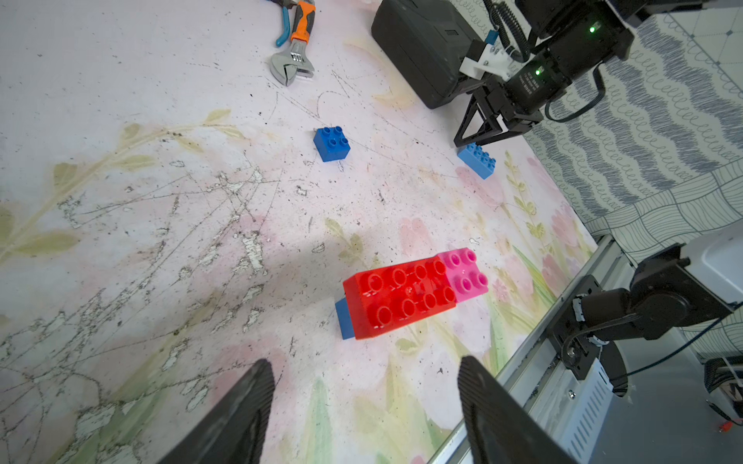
Operator: To push the loose blue square lego brick at <331, 143> toward the pink brick at <463, 273>, which side of the loose blue square lego brick at <331, 143> does my hand go on, left or right, from the camera's view?
Robot: Left.
Operator: Turn the image a quarter turn counterclockwise. Which of the loose blue square lego brick at <331, 143> or the pink brick at <463, 273> would then be further left?
Robot: The loose blue square lego brick.
Operator: Would shifting the gripper to the right, as the camera sees it, shrink its sideways misalignment with the pink brick at <463, 273>?
Robot: Yes.
